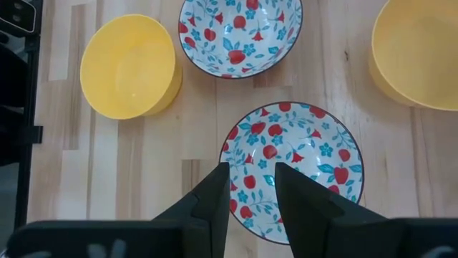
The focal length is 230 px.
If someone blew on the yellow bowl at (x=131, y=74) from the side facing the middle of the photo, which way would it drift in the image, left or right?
left
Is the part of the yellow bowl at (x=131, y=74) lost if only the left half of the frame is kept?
no
